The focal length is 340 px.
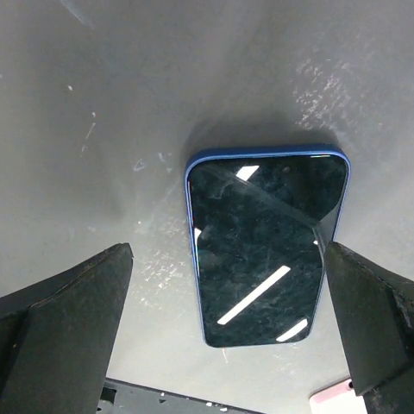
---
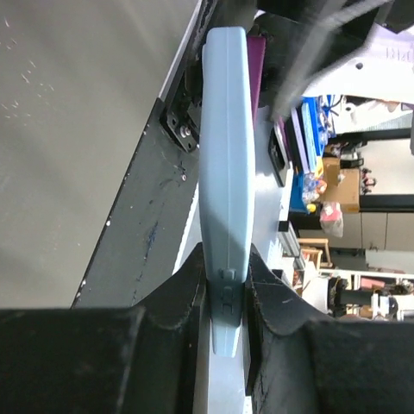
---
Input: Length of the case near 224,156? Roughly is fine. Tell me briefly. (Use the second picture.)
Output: My estimate is 11 centimeters.
